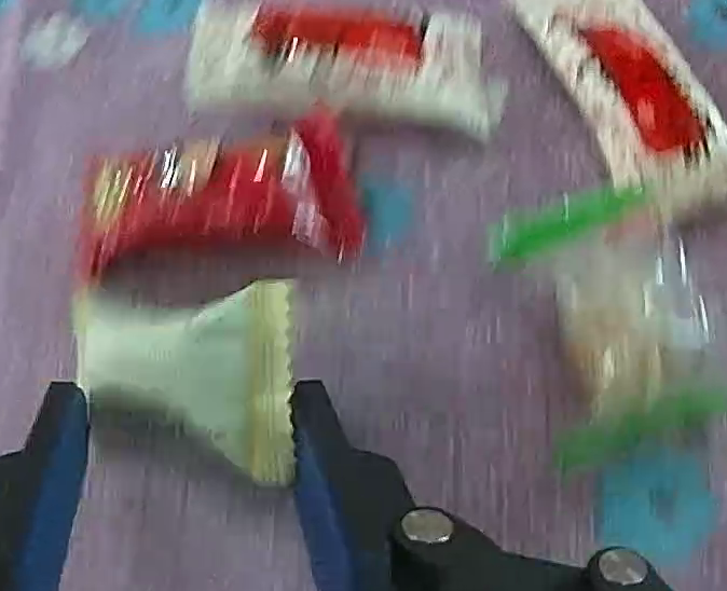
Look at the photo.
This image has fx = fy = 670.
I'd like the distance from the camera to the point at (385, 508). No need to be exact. 90 millimeters
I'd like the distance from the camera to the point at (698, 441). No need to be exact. 123 millimeters
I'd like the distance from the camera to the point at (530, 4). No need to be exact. 158 millimeters
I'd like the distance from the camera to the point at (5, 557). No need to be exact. 70 millimeters
